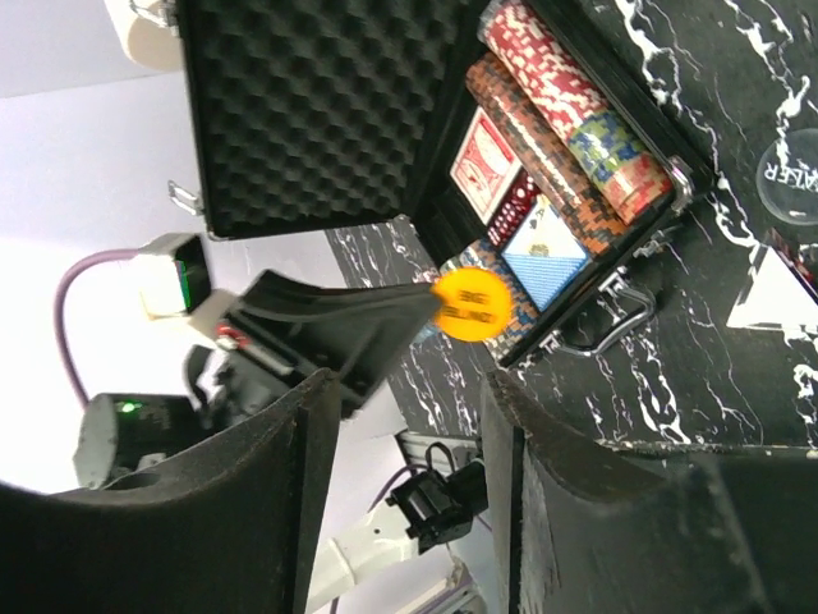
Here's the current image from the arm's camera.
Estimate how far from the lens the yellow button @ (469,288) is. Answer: Roughly 32.9 centimetres.
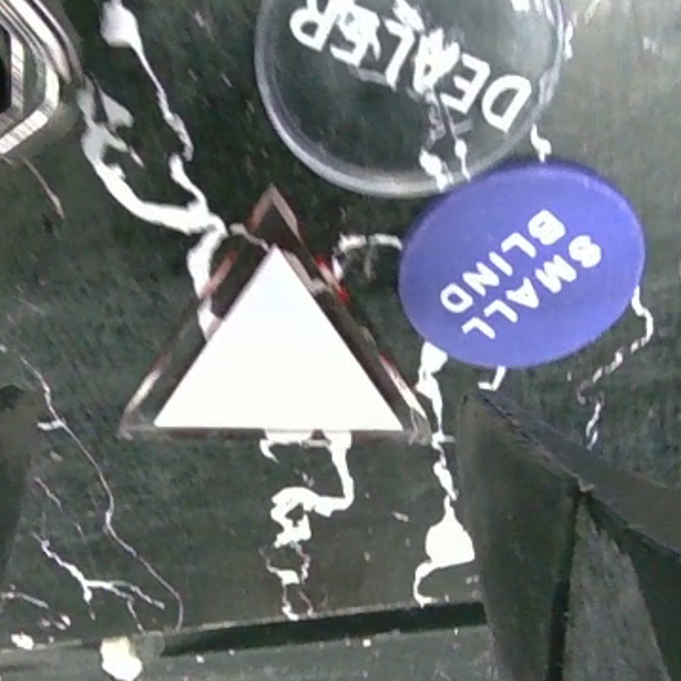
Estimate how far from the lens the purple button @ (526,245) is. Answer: Roughly 15.7 centimetres.
